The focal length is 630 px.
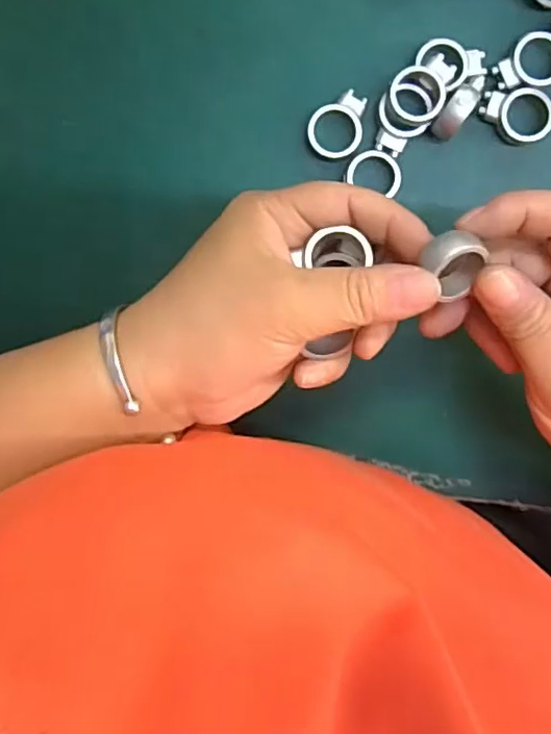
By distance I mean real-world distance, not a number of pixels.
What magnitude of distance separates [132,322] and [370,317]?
84mm

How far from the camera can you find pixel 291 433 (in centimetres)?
32.5

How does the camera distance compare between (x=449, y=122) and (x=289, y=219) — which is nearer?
(x=289, y=219)

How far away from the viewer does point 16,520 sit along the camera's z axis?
18.9 centimetres

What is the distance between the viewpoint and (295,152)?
28.9 cm

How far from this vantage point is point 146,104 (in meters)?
0.291

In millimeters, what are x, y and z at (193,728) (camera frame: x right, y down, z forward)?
(-18, 78, 157)

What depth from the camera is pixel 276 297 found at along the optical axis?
21.0 cm

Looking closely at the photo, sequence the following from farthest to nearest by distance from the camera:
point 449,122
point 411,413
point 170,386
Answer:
point 411,413
point 449,122
point 170,386

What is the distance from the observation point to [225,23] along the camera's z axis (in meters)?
0.282

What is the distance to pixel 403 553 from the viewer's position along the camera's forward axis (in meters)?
0.228

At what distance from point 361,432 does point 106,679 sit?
7.54 inches

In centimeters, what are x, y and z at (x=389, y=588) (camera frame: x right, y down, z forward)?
(3.6, 6.7, 21.2)

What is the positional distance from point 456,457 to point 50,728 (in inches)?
8.82

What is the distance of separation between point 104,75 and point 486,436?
25.9 cm

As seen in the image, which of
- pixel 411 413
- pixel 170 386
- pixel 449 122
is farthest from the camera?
pixel 411 413

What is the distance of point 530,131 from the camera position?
0.912ft

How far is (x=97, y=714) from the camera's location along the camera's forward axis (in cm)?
14.9

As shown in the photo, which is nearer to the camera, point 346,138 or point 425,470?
point 346,138

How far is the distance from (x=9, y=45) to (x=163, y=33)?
7.4 cm

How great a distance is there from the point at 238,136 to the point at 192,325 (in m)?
0.123

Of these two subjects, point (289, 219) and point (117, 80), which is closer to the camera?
point (289, 219)

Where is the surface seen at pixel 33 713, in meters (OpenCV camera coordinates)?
(-0.048, 0.067, 0.143)
